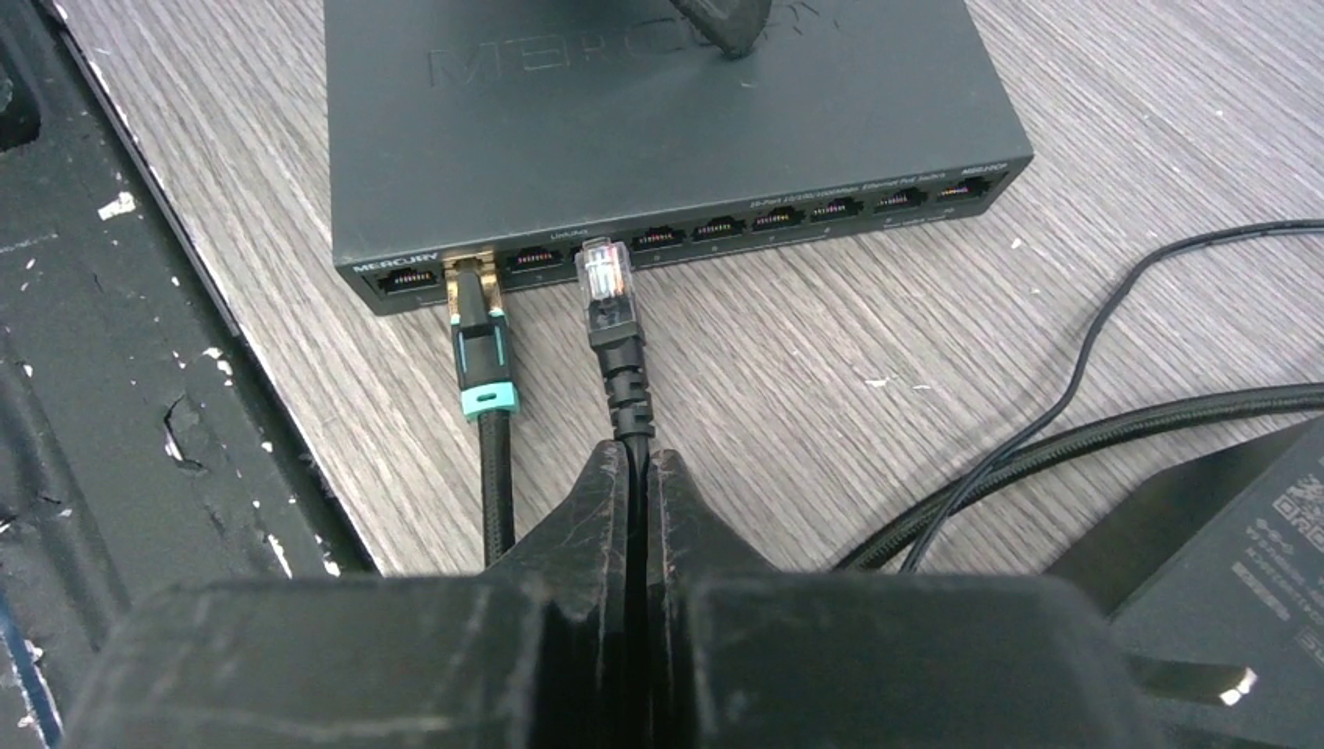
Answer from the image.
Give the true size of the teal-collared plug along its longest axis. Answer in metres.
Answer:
0.031
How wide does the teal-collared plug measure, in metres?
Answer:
0.012
